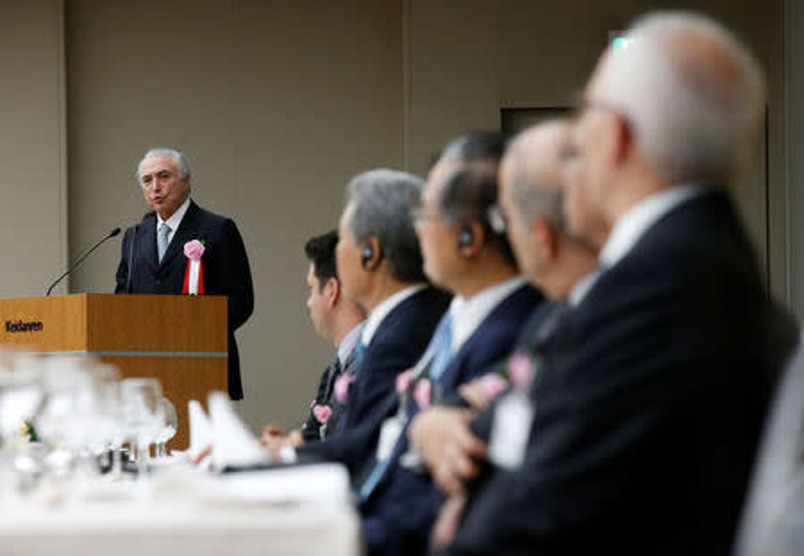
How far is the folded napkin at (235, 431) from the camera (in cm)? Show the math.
Endpoints: (221, 391), (221, 469)
Physical size ≈ 13.9 cm
Size in pixels = 469 − 391 = 78 px
Focal length ≈ 2440 px
Distance from the camera = focal length × physical size / size in pixels = 2440 × 13.9 / 78 = 434.8 cm
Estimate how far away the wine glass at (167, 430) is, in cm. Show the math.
Endpoints: (170, 400), (162, 457)
Physical size ≈ 14.8 cm
Size in pixels = √((170 − 162)² + (457 − 400)²) = 58 px
Distance from the camera = focal length × physical size / size in pixels = 2440 × 14.8 / 58 = 622.6 cm
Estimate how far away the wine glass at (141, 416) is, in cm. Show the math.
Endpoints: (135, 378), (146, 465)
Physical size ≈ 17.7 cm
Size in pixels = √((146 − 135)² + (465 − 378)²) = 88 px
Distance from the camera = focal length × physical size / size in pixels = 2440 × 17.7 / 88 = 490.8 cm
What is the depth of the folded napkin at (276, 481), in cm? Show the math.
Endpoints: (215, 481), (350, 481)
Physical size ≈ 21.5 cm
Size in pixels = 350 − 215 = 135 px
Distance from the camera = focal length × physical size / size in pixels = 2440 × 21.5 / 135 = 388.6 cm
